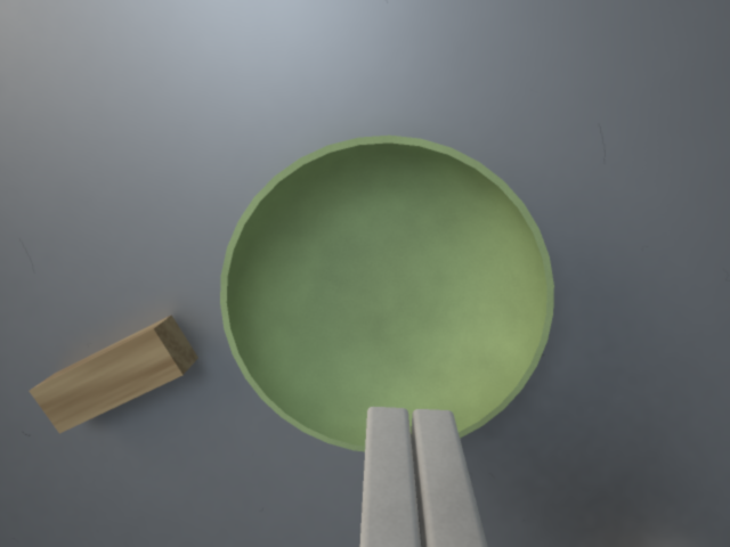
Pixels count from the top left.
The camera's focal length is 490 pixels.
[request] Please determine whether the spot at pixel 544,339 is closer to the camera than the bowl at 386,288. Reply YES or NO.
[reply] YES
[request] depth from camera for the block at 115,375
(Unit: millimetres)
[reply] 255 mm
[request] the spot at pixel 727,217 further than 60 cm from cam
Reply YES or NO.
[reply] NO
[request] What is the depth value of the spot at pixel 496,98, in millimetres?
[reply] 232 mm
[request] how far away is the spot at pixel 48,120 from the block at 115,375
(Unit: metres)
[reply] 0.132 m
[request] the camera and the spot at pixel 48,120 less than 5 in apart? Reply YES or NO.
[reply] NO
